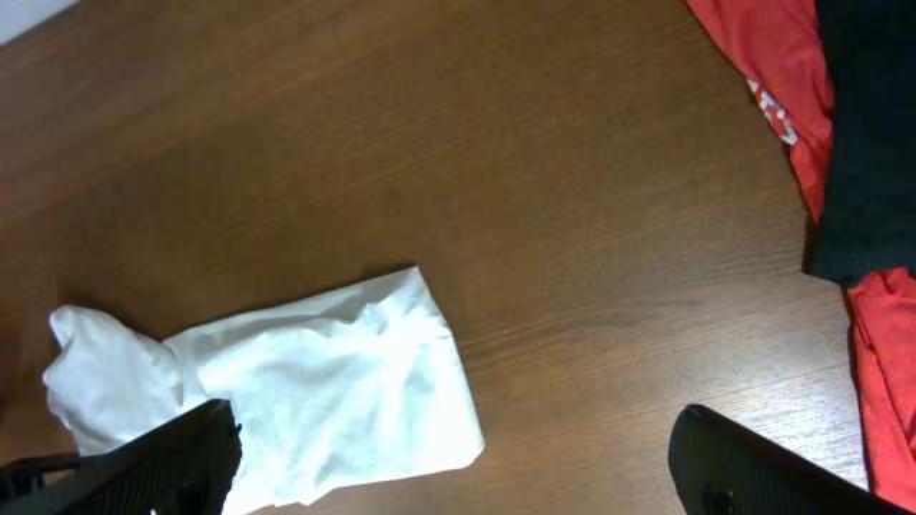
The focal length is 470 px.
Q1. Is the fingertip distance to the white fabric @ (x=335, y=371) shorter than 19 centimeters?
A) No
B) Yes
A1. A

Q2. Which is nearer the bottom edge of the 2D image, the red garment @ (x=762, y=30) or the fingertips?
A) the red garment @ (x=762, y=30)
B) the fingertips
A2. B

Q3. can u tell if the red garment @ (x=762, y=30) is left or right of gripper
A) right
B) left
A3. A

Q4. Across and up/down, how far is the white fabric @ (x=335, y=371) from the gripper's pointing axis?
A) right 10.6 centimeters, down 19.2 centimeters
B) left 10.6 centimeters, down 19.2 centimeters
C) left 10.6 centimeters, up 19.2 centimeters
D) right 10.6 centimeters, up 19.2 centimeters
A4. B

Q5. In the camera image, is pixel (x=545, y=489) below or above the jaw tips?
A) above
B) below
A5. B

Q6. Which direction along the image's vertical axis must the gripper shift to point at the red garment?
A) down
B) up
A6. B

